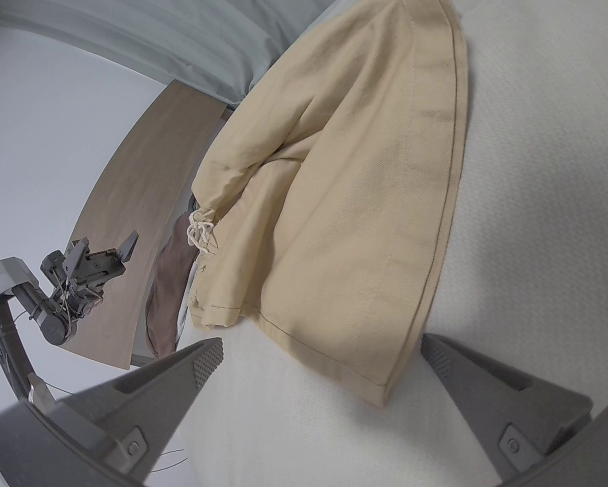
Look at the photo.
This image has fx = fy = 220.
**Question:** What's the front-to-back distance from point 380,37 to point 324,120, relative to the camera? Give it in m. A rough figure will do.
**Answer:** Approx. 0.05 metres.

**Question:** What's the front-to-back distance from point 320,414 to point 264,398, relative to the camera? Give it in m. A rough figure will do.
**Answer:** Approx. 0.04 metres.

**Question:** What's the front-to-back distance from point 356,362 to point 143,147, relative to the camera? Give it in m. A rough figure will do.
**Answer:** Approx. 0.79 metres.

**Question:** Can you tell if point 184,121 is more than 0.8 metres away from the camera?
**Answer:** Yes.

**Question:** Estimate the real-world distance between point 380,37 and point 143,147. Give it in m. A rough figure will do.
**Answer:** Approx. 1.20 metres.

**Question:** Kindly provide the distance between point 324,120 and point 356,362. Give it in m. A rough figure will do.
**Answer:** Approx. 0.15 metres.

